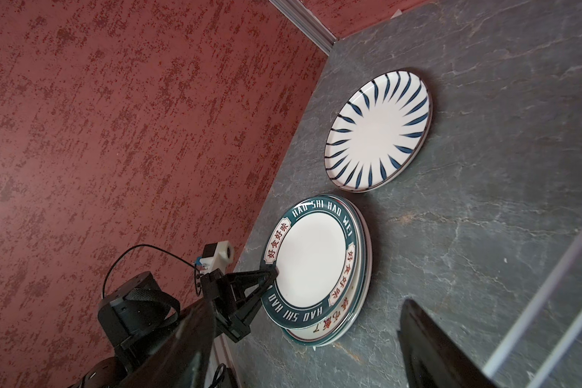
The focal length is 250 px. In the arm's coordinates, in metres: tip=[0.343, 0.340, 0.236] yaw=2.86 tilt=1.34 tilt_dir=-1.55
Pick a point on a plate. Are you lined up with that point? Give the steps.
Plate: at (380, 125)
Where the gripper would land if it went straight down: (513, 364)
Error right in the image ≈ -0.035 m
Error up in the image ≈ 0.299 m
Image right, in the arm's axes = (cos(yaw), sin(yaw)) = (cos(2.86), sin(2.86)) = (-0.961, 0.278)
Image up, in the arm's axes = (-sin(yaw), cos(yaw)) = (-0.278, -0.961)
Move = error right * image right + error up * image up = -0.035 * (-0.961, 0.278) + 0.299 * (-0.278, -0.961) = (-0.049, -0.297) m
Goal = tip + move = (0.343, 0.340) + (-0.049, -0.297) = (0.294, 0.043) m
Length of the move = sqrt((-0.049)^2 + (-0.297)^2) = 0.301 m
Lined up (within 0.02 m)? 0.301 >= 0.02, so no
